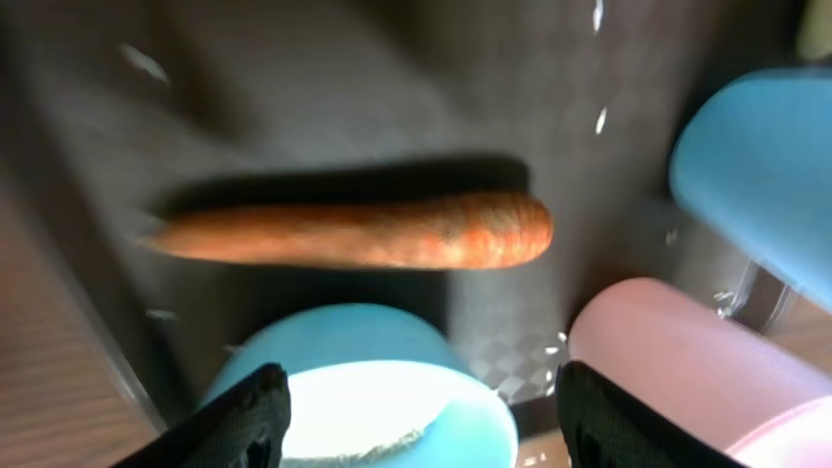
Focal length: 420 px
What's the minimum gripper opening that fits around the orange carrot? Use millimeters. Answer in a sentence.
For the orange carrot, the width is 19mm.
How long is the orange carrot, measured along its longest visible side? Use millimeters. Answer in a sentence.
The span of the orange carrot along its longest direction is 121mm.
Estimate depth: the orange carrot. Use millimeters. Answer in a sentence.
Seen from the camera, the orange carrot lies at a depth of 133mm.
